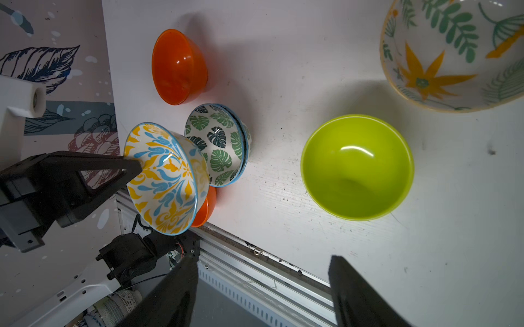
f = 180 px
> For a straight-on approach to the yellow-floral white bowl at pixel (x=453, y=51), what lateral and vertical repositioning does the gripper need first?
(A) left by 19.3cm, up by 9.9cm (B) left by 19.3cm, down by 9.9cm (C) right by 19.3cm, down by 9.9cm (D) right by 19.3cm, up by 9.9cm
(D) right by 19.3cm, up by 9.9cm
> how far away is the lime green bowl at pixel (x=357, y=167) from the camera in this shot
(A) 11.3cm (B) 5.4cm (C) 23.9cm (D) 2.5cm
(C) 23.9cm
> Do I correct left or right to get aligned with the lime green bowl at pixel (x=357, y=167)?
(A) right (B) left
(A) right
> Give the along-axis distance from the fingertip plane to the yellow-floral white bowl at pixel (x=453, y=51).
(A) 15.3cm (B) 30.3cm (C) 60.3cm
(A) 15.3cm
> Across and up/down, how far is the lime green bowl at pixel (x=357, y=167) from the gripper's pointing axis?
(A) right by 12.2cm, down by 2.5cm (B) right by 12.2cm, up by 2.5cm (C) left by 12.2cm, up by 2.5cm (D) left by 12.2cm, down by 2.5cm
(A) right by 12.2cm, down by 2.5cm
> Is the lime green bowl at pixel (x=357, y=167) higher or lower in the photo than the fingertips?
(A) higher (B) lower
(A) higher
